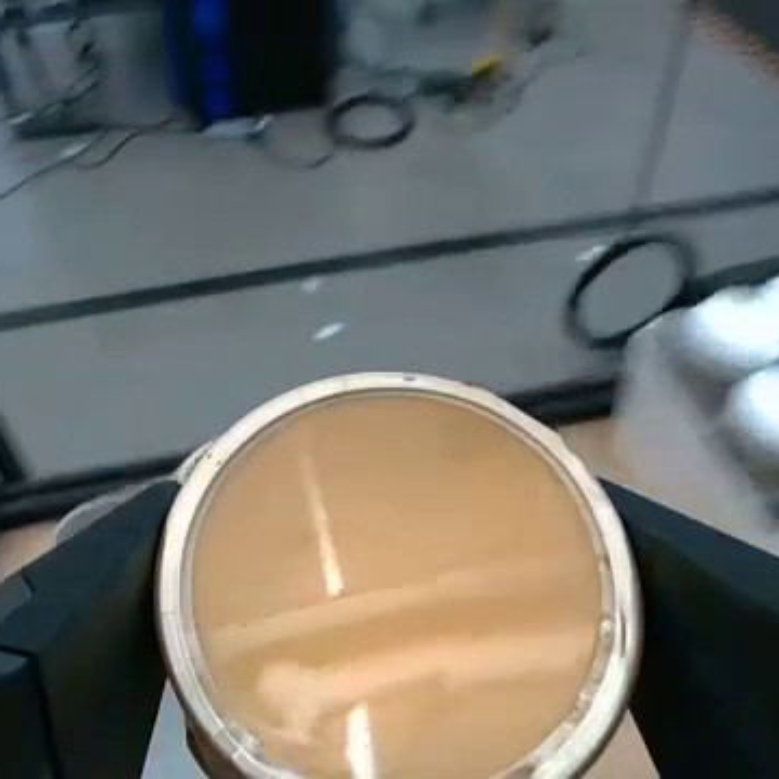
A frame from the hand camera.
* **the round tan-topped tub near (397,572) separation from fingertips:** 0.8 inches
